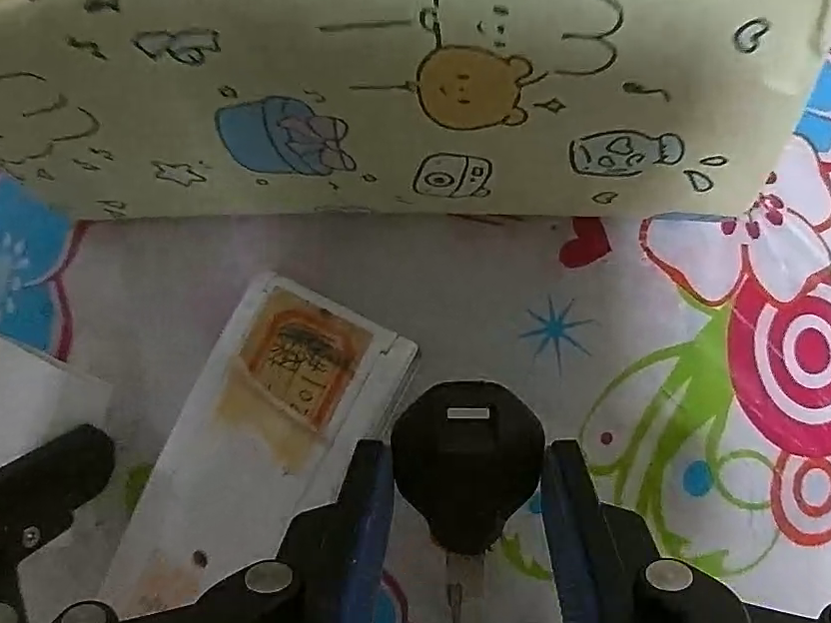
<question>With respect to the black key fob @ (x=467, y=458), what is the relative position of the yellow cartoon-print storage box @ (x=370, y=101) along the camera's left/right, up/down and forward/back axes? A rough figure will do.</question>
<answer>2 cm left, then 7 cm up, then 1 cm back</answer>
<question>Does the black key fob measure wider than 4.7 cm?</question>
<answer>no</answer>
